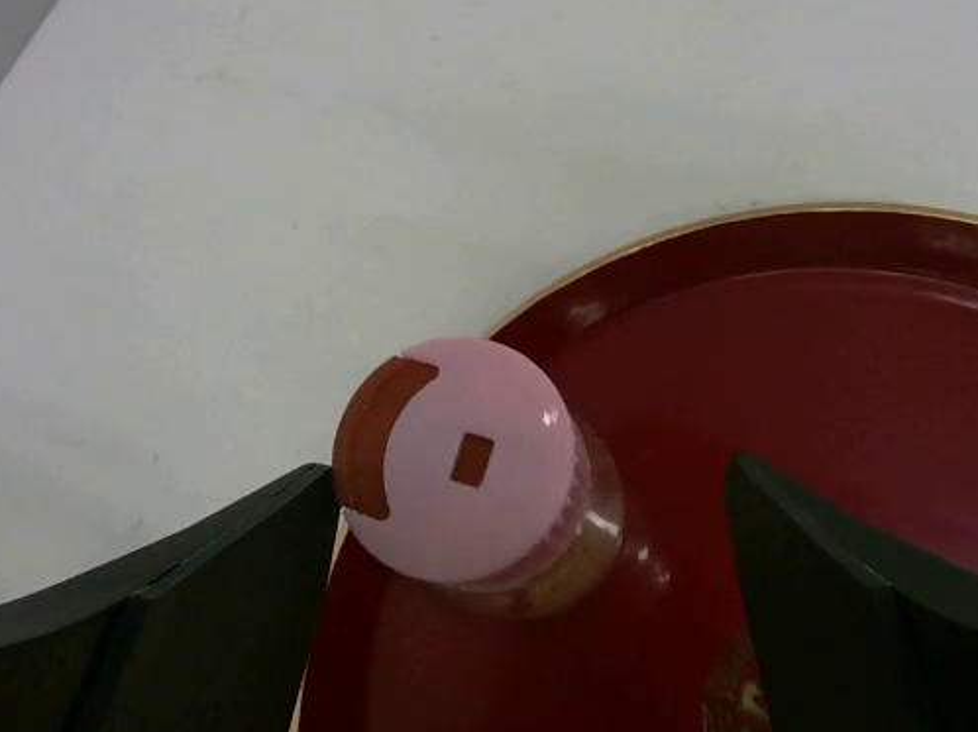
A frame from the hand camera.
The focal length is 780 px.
Taken left-right from the claw, the red tray at x=959, y=375 is located 0.13 m to the right.
Measured sideways from the fingers, the position of the pink-capped bottle at x=470, y=483 is 0.01 m to the left.
The approach depth from the fingertips to the red tray at x=959, y=375 is about 0.07 m.
